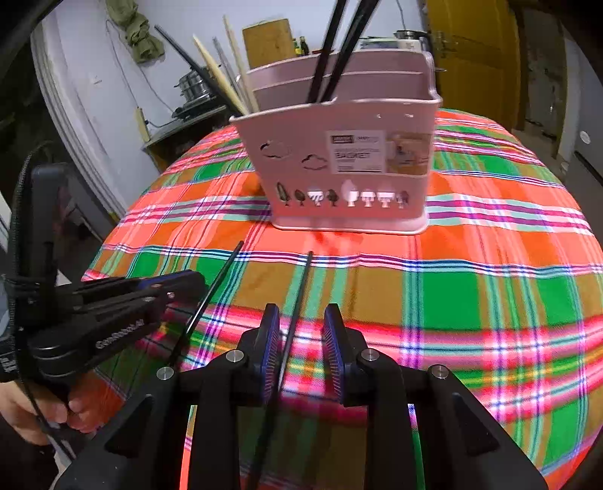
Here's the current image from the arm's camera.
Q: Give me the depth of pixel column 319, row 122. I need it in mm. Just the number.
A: 130
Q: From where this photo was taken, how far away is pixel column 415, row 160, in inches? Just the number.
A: 5.2
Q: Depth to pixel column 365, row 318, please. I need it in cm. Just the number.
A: 14.2
